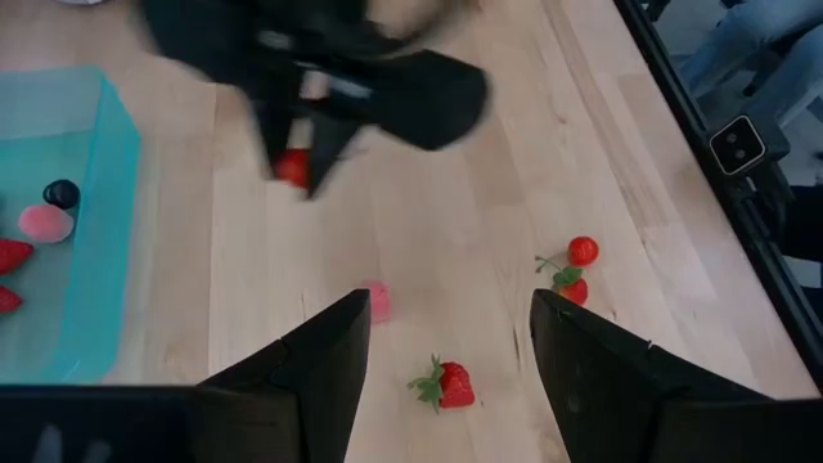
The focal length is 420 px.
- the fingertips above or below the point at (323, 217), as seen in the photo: Below.
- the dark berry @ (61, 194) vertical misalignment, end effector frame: Down 31 millimeters.
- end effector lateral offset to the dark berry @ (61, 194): Left 311 millimeters.
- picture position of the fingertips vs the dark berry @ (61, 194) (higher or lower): Lower.
